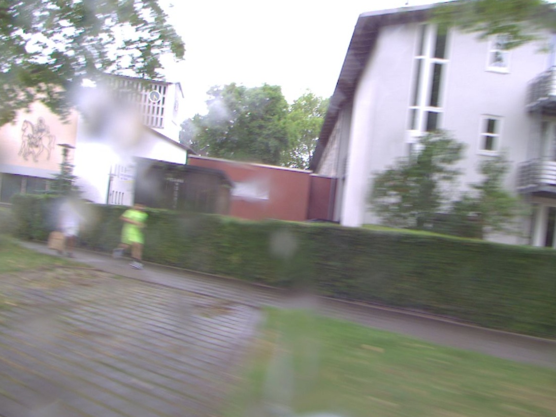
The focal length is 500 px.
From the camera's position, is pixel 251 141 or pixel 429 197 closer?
pixel 429 197

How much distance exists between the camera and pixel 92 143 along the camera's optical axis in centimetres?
5831

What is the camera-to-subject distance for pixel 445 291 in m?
8.89

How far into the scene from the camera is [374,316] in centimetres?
863

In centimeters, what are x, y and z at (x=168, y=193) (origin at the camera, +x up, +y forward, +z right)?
(45, 1741, -358)

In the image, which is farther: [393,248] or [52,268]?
[52,268]

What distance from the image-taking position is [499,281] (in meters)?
8.32

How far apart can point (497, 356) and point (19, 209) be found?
17.5m

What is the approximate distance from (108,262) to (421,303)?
27.1ft

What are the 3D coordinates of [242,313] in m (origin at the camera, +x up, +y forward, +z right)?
(-1.65, 8.23, -0.56)

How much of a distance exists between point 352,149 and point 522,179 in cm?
779

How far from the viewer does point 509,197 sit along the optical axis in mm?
14289

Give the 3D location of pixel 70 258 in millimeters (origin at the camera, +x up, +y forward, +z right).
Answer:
(-1232, 13240, -5120)

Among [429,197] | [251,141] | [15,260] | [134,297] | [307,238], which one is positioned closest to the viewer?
[134,297]

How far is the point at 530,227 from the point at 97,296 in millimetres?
14655

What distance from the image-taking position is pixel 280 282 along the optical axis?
11.3m

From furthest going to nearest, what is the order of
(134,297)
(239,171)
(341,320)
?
(239,171) > (134,297) > (341,320)

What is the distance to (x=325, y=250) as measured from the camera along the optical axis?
1058cm

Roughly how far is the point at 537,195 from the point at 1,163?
5762 cm

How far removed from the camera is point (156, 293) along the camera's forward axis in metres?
9.40

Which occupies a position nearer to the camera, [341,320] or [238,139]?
[341,320]

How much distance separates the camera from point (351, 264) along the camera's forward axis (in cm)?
1015

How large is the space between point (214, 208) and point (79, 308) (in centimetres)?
982
